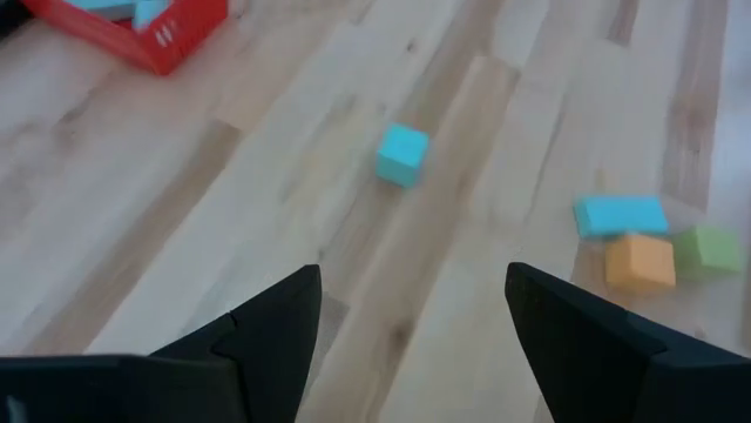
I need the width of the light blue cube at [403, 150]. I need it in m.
0.031 m or so.
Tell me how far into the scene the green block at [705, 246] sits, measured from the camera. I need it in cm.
25.7 cm or so.
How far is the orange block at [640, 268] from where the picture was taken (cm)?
Depth: 24.5 cm.
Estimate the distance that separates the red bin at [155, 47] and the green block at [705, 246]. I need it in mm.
Best guess: 418 mm.
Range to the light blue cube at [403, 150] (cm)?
26.6 cm, roughly.
